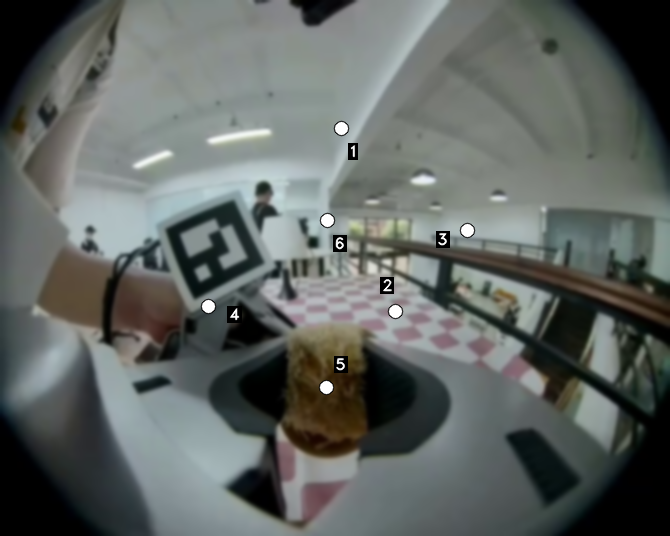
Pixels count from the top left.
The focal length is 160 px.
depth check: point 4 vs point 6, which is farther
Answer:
Point 6.
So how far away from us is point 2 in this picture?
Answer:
0.56 meters.
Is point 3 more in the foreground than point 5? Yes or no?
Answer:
No.
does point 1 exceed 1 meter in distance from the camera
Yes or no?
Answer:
Yes.
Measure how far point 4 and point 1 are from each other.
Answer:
3.05 meters.
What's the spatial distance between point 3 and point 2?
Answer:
6.64 meters.
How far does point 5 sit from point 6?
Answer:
3.79 meters.
